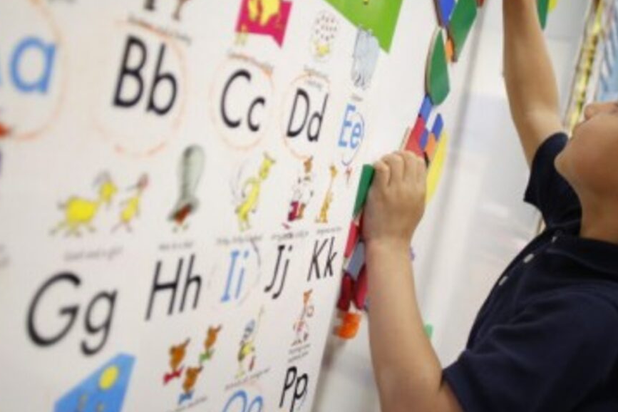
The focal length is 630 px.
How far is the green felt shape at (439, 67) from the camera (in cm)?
66.6
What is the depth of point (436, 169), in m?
0.75
